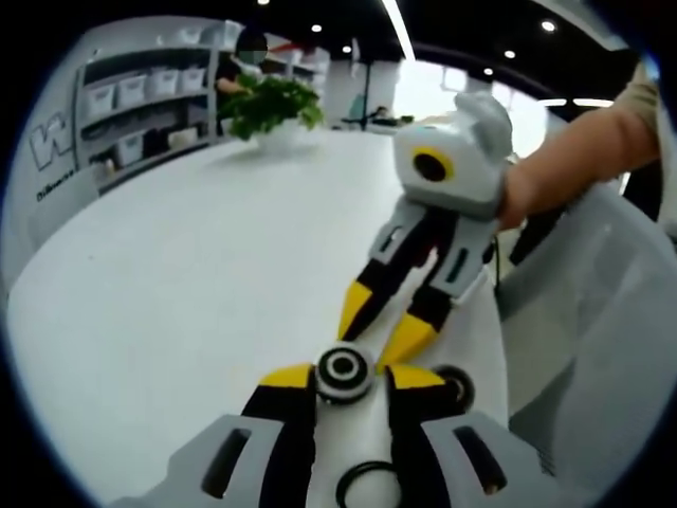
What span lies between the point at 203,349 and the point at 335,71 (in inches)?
196.93

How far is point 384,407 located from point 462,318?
0.387ft

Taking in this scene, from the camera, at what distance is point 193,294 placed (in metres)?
0.185

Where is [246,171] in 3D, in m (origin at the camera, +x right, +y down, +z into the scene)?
(-0.257, -0.227, 0.510)

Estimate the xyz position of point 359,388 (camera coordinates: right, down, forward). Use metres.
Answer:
(0.008, 0.077, 0.119)

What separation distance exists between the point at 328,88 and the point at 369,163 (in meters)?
4.308

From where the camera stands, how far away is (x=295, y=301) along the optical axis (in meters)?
0.196

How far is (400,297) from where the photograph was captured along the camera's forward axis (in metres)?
0.209

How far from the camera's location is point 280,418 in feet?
0.211

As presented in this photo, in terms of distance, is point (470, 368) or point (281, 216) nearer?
point (470, 368)

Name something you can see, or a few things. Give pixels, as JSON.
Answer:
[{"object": "shelves", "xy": [139, 107]}, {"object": "long strip light", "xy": [398, 25]}]

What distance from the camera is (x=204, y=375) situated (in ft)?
0.414

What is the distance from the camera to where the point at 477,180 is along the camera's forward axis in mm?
111

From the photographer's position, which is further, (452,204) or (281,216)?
(281,216)

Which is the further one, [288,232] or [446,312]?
[288,232]

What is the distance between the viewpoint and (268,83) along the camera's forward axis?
51.3 centimetres

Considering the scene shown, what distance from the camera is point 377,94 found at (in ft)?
12.229

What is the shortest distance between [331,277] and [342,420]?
13.7 centimetres
